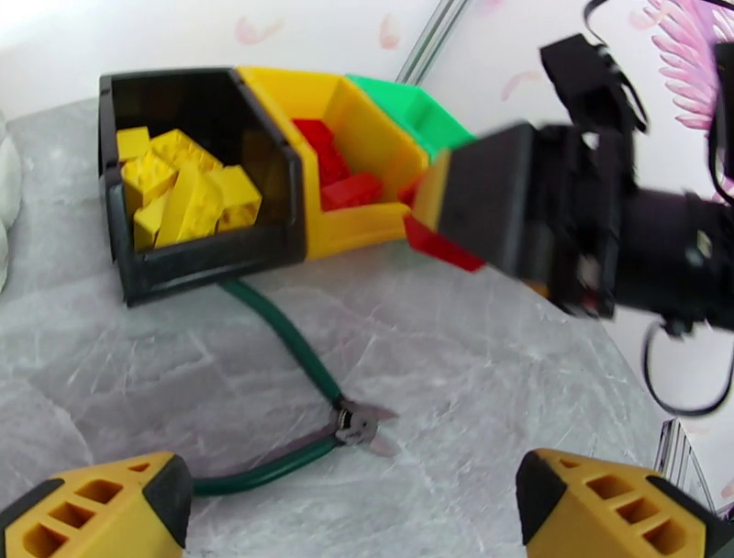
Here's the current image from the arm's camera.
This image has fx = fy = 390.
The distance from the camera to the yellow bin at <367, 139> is 0.336 metres.
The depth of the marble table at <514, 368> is 0.312 metres.
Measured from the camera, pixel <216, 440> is 0.187 metres away.
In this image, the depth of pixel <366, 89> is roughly 0.371 metres.
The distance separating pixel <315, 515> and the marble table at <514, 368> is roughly 0.213 metres.
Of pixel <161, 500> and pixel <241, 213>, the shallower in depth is pixel <161, 500>.
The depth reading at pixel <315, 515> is 0.182 metres.
